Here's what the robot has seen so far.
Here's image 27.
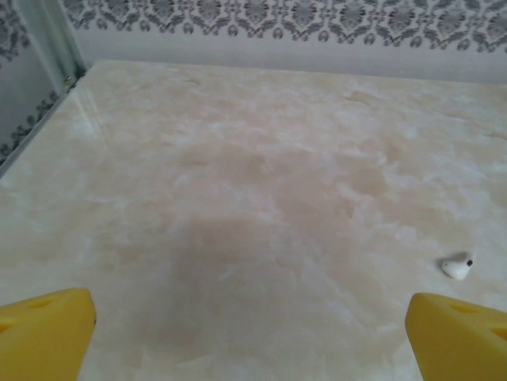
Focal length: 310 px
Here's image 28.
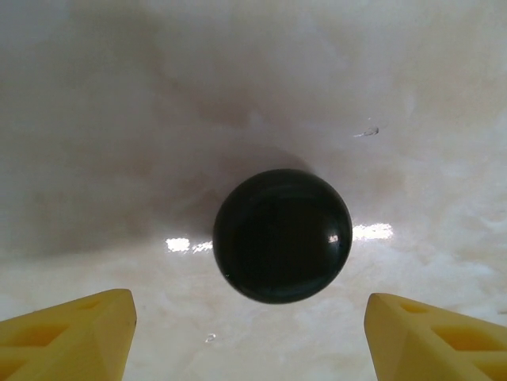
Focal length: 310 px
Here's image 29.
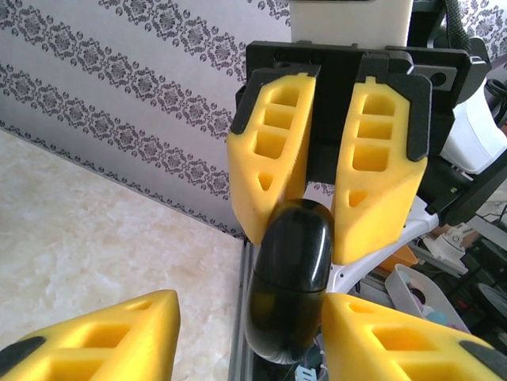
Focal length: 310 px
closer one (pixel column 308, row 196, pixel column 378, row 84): Pixel column 378, row 84
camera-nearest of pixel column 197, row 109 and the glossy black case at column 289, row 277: The glossy black case at column 289, row 277
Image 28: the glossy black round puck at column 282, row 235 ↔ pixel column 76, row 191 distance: 7.3 centimetres
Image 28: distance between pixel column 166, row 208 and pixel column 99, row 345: 5.2 centimetres
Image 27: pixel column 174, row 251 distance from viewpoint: 24.8 centimetres
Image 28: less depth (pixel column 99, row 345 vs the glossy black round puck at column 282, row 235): Pixel column 99, row 345
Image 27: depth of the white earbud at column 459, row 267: 22.9 centimetres
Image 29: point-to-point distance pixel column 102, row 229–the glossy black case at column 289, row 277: 55.1 centimetres
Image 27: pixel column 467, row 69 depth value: 41.7 centimetres
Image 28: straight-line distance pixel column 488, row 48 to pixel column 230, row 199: 11.0 centimetres
